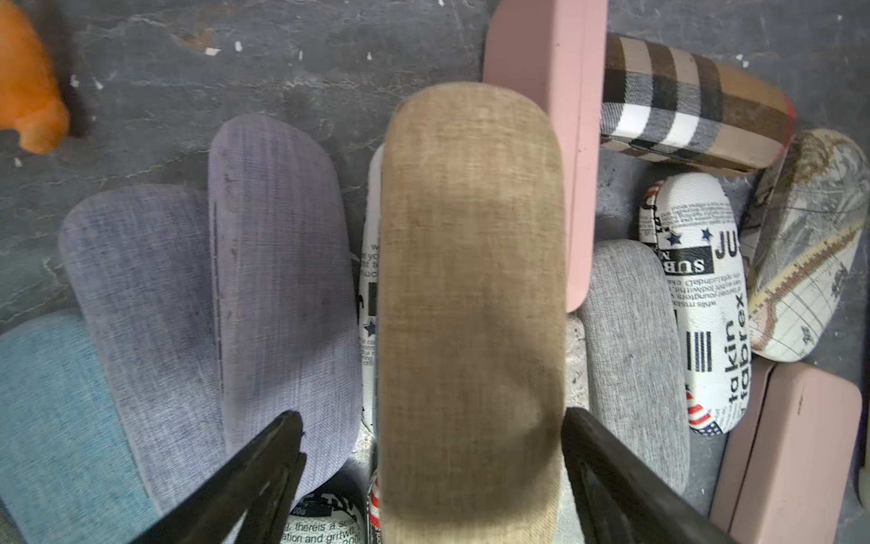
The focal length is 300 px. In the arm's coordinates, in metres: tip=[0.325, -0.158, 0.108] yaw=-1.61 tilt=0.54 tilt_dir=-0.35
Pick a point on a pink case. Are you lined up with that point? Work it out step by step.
Pink case: pixel (545, 36)
Where the gripper would land: (434, 431)
Gap right in the picture ~ 0.052 m
Gap up in the picture ~ 0.142 m
Picture right, in the arm's axes = (cos(yaw), sin(yaw)) = (cos(-1.61), sin(-1.61)) = (-0.039, -0.999)
Picture up, in the arm's axes = (-sin(yaw), cos(yaw)) = (0.999, -0.039)
Move = gap right * picture right + gap up * picture up = 0.052 * (-0.039, -0.999) + 0.142 * (0.999, -0.039) = (0.140, -0.057) m
New position = tip + move = (0.325, -0.158) + (0.140, -0.057) = (0.465, -0.215) m
Length of the move = sqrt(0.140**2 + (-0.057)**2) = 0.151 m
Lined up (within 0.02 m)? 0.151 >= 0.02, so no
